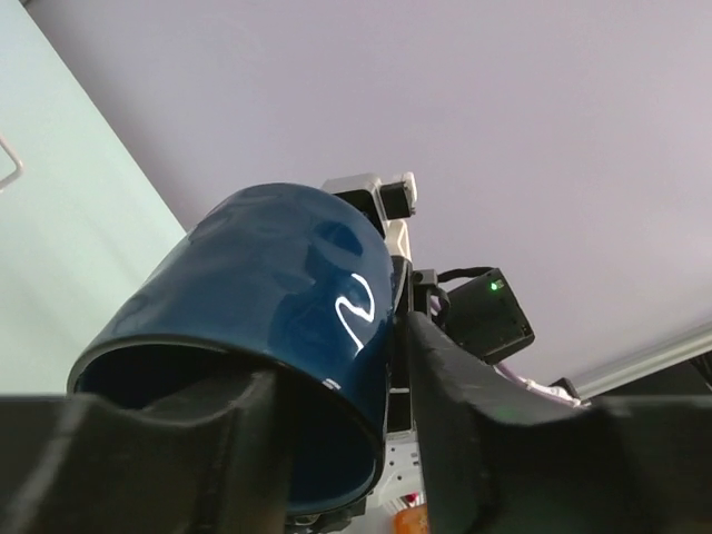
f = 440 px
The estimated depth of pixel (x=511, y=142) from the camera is sixty-nine centimetres.
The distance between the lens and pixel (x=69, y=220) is fifty centimetres.
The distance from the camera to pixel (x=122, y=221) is fifty-eight centimetres.
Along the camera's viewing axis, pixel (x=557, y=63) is sixty-four centimetres out.
